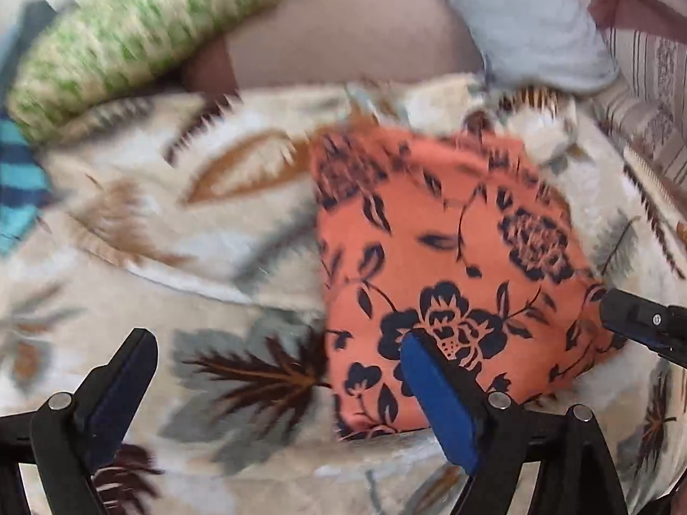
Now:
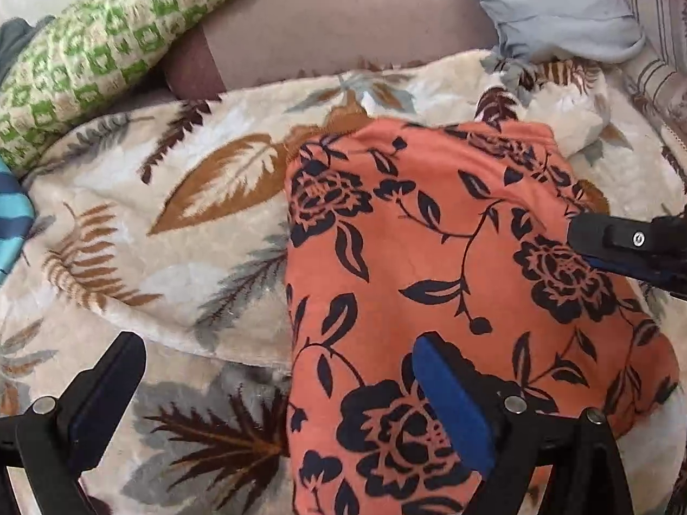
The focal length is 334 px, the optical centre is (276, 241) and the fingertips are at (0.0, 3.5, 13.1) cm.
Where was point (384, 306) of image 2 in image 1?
[405, 252]
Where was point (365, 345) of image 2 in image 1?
[393, 280]
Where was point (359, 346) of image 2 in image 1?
[389, 281]
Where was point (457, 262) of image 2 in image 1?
[455, 223]
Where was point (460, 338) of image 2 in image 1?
[459, 279]
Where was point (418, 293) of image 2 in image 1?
[429, 243]
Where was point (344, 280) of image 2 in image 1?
[372, 233]
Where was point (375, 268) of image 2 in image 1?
[395, 224]
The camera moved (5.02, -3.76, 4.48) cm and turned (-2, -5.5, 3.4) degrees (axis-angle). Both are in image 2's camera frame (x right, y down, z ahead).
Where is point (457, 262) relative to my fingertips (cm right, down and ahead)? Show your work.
Match in image 1: (455, 223)
Lens distortion: too large to triangulate
Estimated depth: about 16.3 cm
Right of the camera: about 9.9 cm
Down from the camera: about 1.2 cm
Offset = (right, down, depth) - fingertips = (9.9, 1.2, 16.3) - (0.0, 3.5, 13.1) = (9.9, -2.3, 3.2) cm
Would the fingertips close on that exact spot? no
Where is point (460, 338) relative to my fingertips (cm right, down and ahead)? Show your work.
Match in image 1: (459, 279)
Lens distortion: too large to triangulate
Estimated depth: about 13.7 cm
Right of the camera: about 8.8 cm
Down from the camera: about 4.6 cm
Offset = (right, down, depth) - fingertips = (8.8, 4.6, 13.7) - (0.0, 3.5, 13.1) = (8.8, 1.1, 0.6) cm
Would the fingertips close on that exact spot? no
